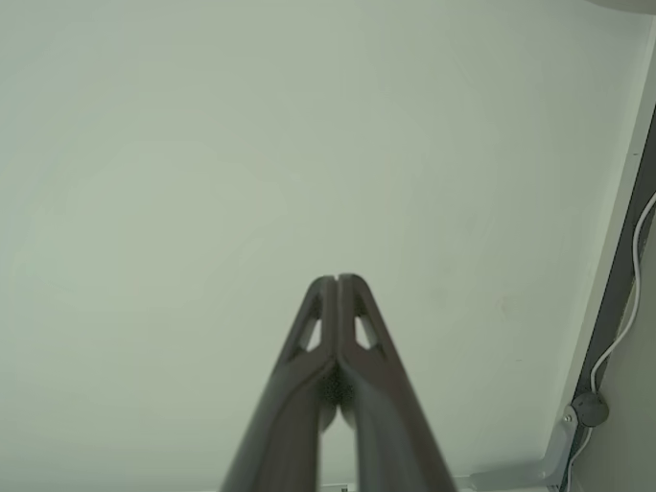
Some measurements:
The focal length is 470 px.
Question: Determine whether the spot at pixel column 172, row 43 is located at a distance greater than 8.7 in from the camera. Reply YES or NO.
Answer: YES.

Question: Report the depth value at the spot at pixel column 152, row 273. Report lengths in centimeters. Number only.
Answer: 67.6

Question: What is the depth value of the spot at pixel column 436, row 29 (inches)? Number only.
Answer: 21.6

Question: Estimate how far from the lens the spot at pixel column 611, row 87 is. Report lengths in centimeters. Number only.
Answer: 58.9

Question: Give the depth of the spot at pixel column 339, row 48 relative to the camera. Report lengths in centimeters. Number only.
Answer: 55.3

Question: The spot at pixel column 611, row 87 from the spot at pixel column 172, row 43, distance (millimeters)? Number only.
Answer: 534

